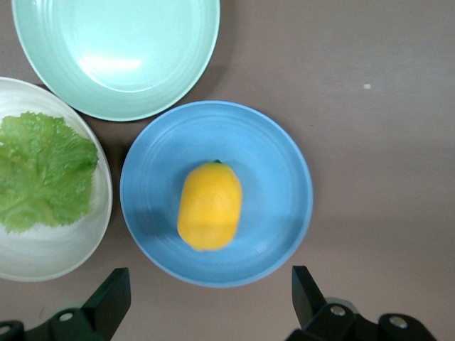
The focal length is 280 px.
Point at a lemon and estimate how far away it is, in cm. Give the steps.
Position in the image: (210, 202)
Opposite edges: (204, 250), (217, 159)
Apparent size = sqrt((217 - 204)^2 + (250 - 159)^2) = 92 px
True size ≈ 8.8 cm
Distance = focal length * true size / apparent size = 280 * 8.8 / 92 = 26.8 cm
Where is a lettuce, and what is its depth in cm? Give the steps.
Position in the image: (47, 161)
Opposite edges: (49, 116), (49, 225)
Apparent size = 225 - 116 = 109 px
True size ≈ 12.4 cm
Distance = focal length * true size / apparent size = 280 * 12.4 / 109 = 31.9 cm
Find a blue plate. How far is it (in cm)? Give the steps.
Position in the image: (196, 133)
Opposite edges: (120, 193), (312, 193)
Apparent size = 312 - 120 = 192 px
True size ≈ 19.9 cm
Distance = focal length * true size / apparent size = 280 * 19.9 / 192 = 29.0 cm
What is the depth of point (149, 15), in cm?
26.9
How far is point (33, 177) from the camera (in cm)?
29.6
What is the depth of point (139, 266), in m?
0.336
